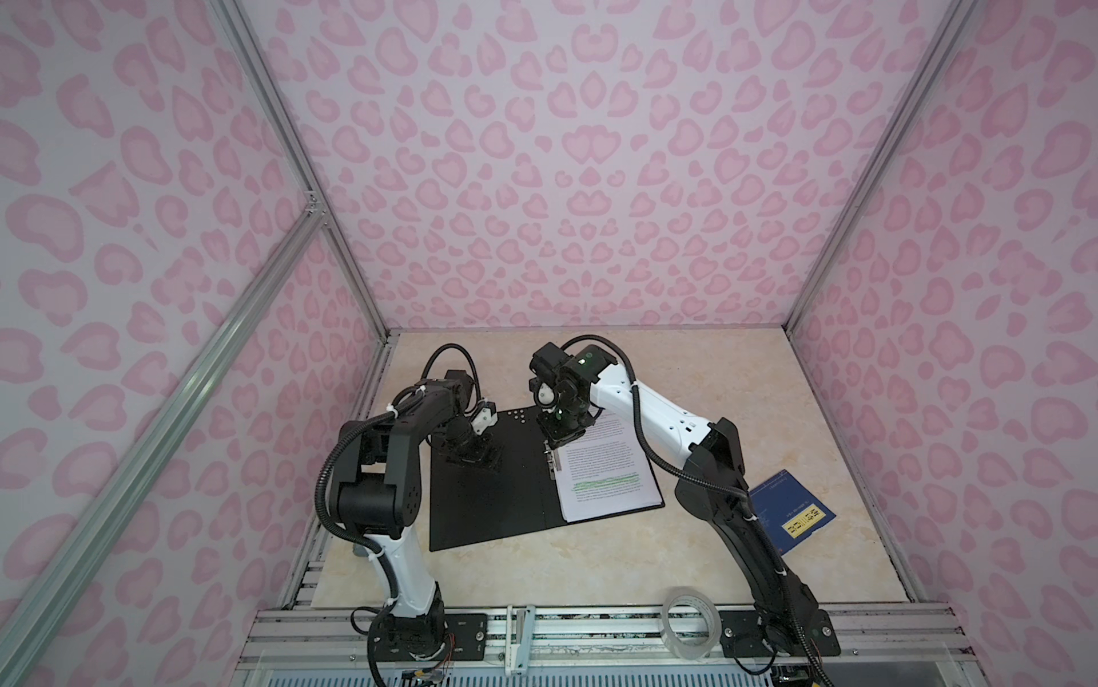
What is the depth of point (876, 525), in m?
0.92
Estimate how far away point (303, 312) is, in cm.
91.9
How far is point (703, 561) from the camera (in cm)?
83.5
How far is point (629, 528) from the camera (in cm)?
87.6
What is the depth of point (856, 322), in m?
1.01
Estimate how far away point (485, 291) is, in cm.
115.7
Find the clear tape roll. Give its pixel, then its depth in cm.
(715, 623), 71.7 cm
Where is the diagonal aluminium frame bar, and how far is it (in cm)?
(138, 470), 52.8 cm
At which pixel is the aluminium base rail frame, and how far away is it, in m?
(914, 642), 0.747 m
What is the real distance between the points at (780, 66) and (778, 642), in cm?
98.9
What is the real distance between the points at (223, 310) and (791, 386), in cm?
122.5
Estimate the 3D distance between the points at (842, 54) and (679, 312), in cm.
63.9
